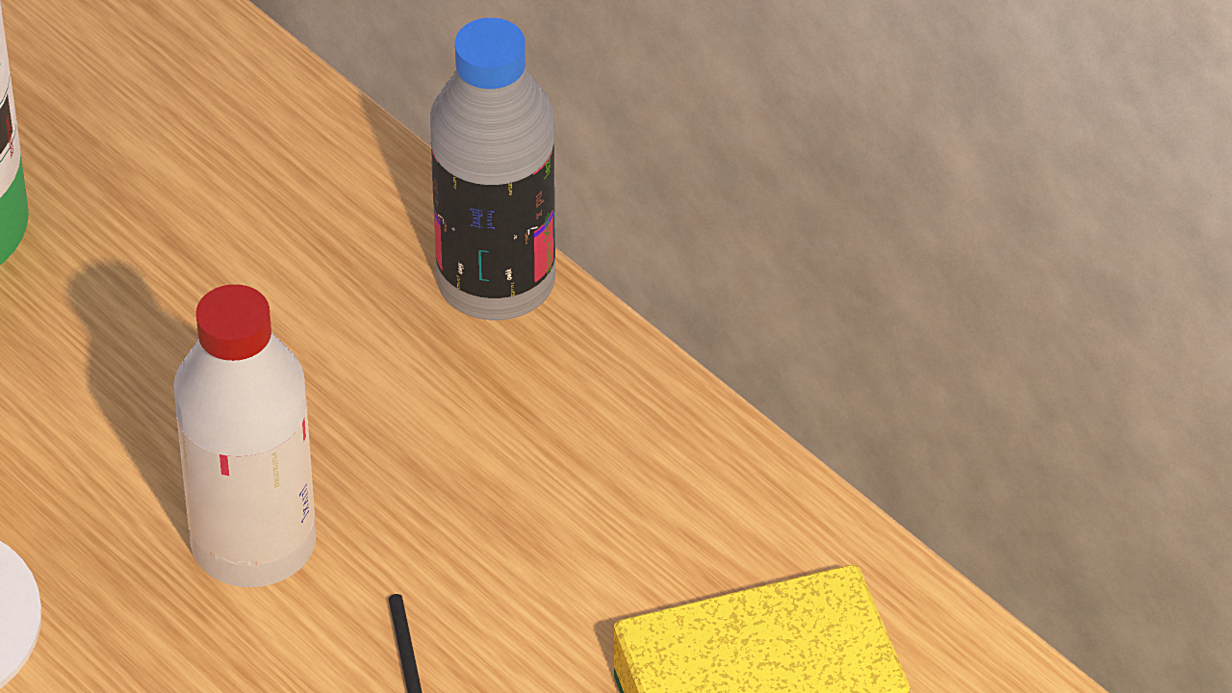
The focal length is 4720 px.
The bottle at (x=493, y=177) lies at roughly 6.7 ft from the camera.
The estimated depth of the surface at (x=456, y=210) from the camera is 6.8 ft.
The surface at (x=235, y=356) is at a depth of 6.3 ft.
